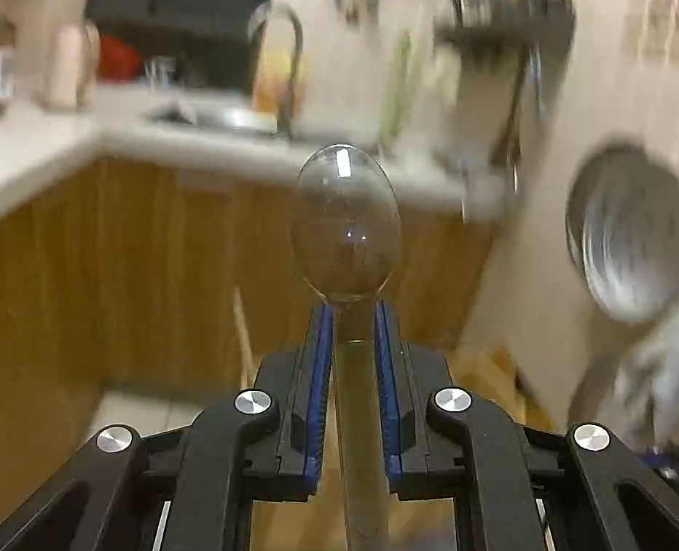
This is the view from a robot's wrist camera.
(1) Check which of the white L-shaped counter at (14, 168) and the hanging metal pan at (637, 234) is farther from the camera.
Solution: the hanging metal pan
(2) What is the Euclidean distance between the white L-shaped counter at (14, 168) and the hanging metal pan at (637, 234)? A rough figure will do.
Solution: approximately 105 cm
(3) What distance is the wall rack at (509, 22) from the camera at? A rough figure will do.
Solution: approximately 82 cm
